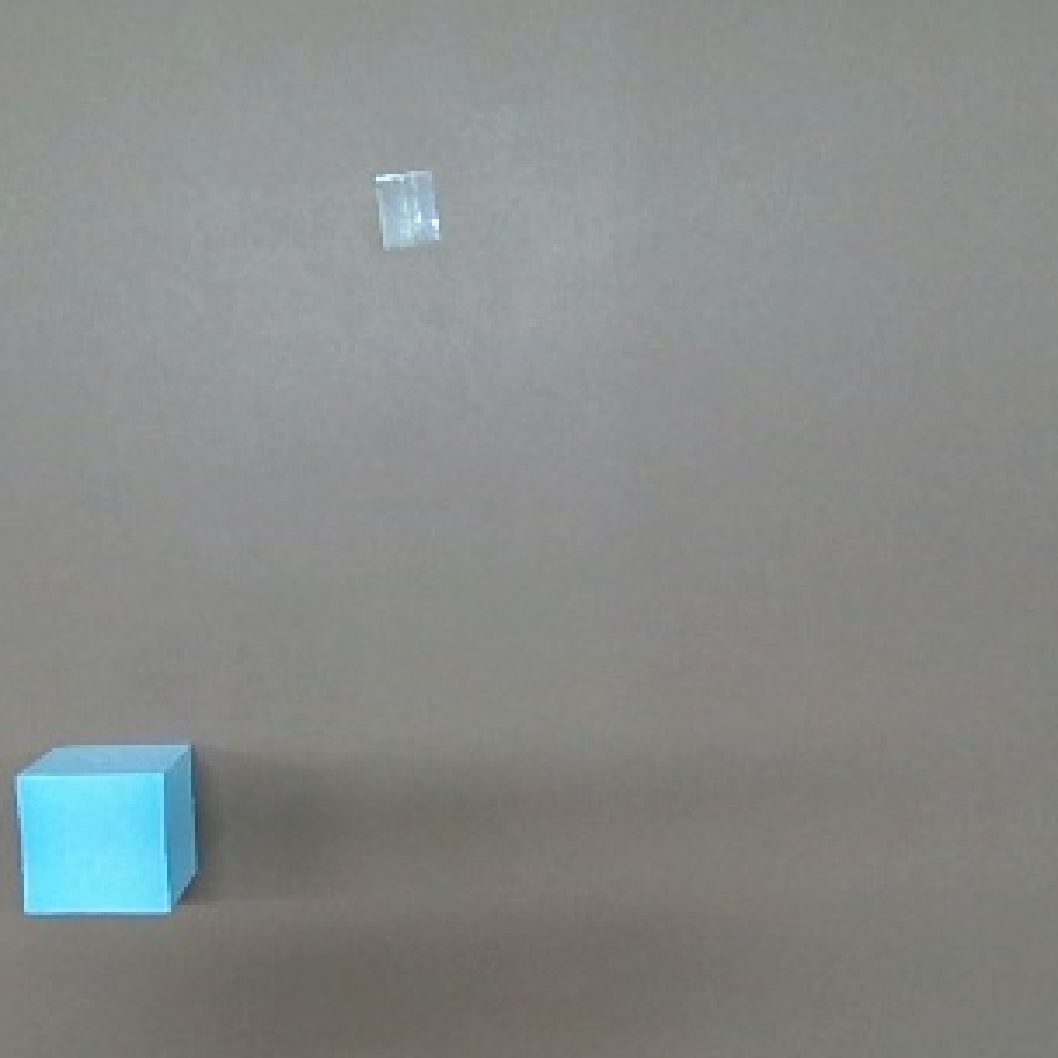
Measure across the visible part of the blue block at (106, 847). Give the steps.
Physical size ≈ 7.0 cm
Endpoints: (106, 746), (106, 913)
Size in pixels = 913 − 746 = 167 px
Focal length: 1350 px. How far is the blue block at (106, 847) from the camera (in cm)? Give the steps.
Depth = focal length × physical size ÷ size in pixels = 1350 × 7.0 ÷ 167 = 56.6 cm
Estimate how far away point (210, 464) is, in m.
0.581
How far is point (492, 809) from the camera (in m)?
0.606
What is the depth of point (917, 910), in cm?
61.3
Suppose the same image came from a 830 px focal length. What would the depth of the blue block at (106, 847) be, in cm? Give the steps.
Depth = focal length × physical size ÷ size in pixels = 830 × 7.0 ÷ 167 = 34.8 cm
